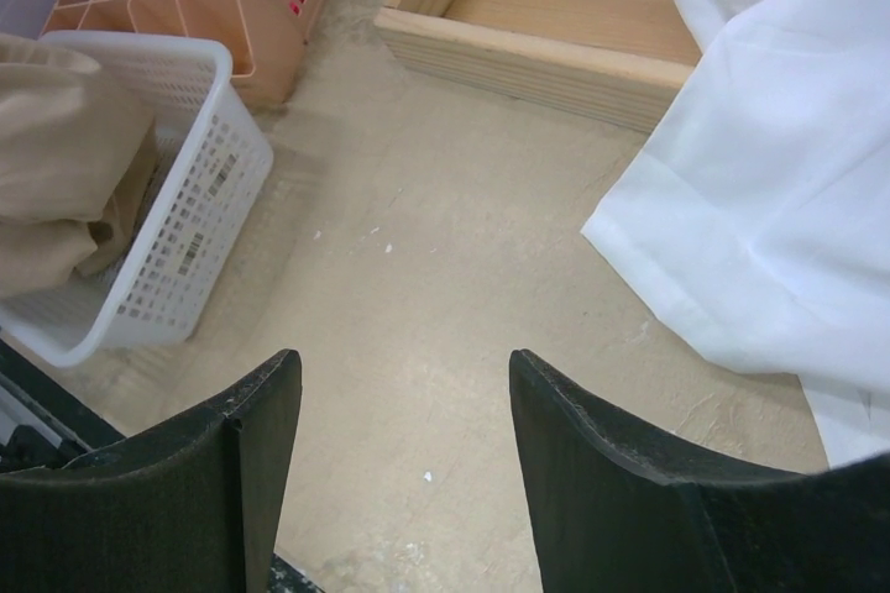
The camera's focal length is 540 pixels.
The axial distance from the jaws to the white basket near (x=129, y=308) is 6 inches.
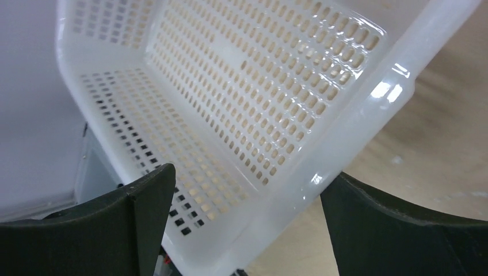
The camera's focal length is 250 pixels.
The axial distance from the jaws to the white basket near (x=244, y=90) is 5 inches.
